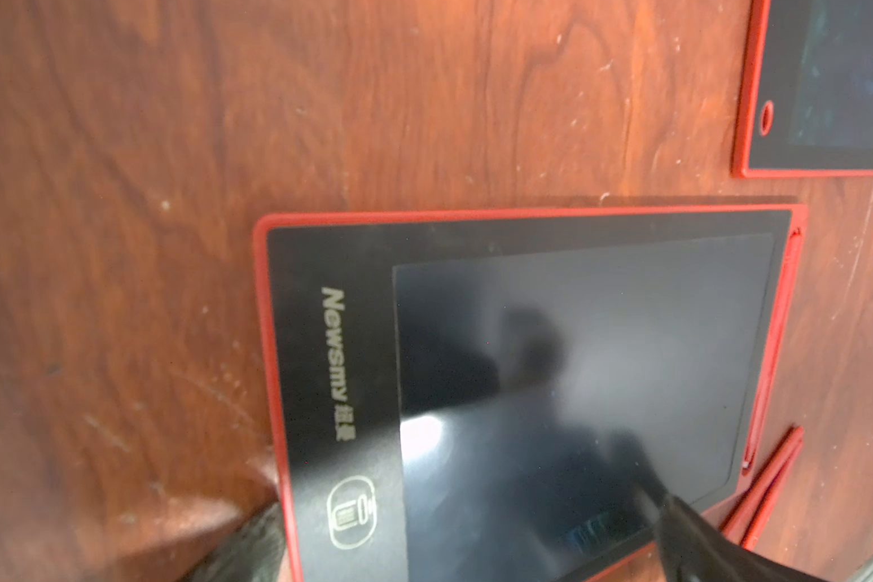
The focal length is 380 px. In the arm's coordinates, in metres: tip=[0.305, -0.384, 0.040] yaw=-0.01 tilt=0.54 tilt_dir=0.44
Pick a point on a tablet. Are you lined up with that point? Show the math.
Tablet: pixel (518, 366)
Spot straight below the gripper: (447, 468)
Gap right in the image ≈ 0.023 m
Gap up in the image ≈ 0.025 m
Image right, in the arm's axes = (cos(yaw), sin(yaw)) = (cos(-0.01), sin(-0.01)) = (1.000, -0.010)
Image up, in the arm's axes = (-sin(yaw), cos(yaw)) = (0.010, 1.000)
Move = gap right · image right + gap up · image up = 0.023 · (1.000, -0.010) + 0.025 · (0.010, 1.000) = (0.023, 0.025) m
New position = tip + move = (0.305, -0.384) + (0.023, 0.025) = (0.328, -0.359) m
Length of the move = √(0.023² + 0.025²) = 0.034 m
Lined up (within 0.02 m)? 0.034 ≥ 0.02, so no
